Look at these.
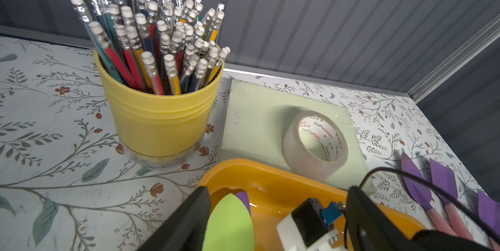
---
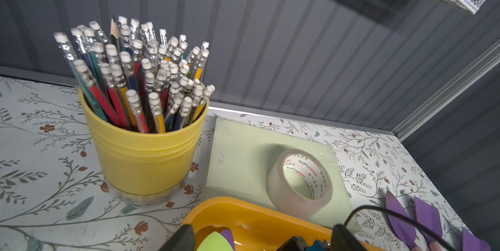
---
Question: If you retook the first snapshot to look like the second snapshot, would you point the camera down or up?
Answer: up

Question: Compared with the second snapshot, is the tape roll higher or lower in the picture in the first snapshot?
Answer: higher

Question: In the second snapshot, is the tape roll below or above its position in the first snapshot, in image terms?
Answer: below

